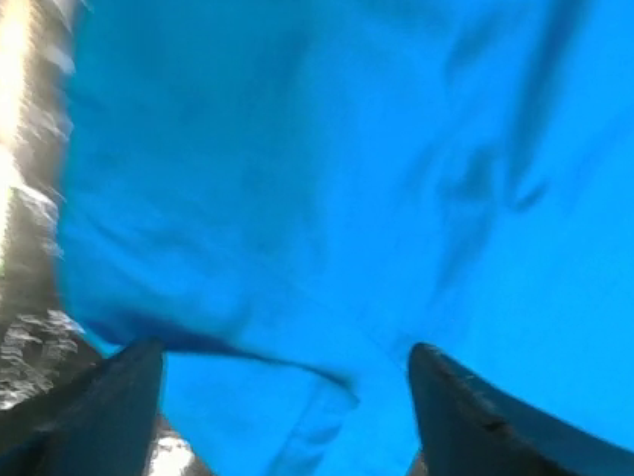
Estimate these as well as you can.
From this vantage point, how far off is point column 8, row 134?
I'd say 0.203 m.
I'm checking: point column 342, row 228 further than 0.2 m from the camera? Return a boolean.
true
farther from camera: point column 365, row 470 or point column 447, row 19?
Point column 365, row 470 is the farther one.
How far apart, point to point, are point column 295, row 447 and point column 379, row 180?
I get 0.133 m.
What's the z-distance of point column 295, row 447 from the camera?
It's 0.276 m away.
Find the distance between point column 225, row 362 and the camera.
About 0.245 m from the camera.
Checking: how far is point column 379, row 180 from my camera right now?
The depth is 0.236 m.
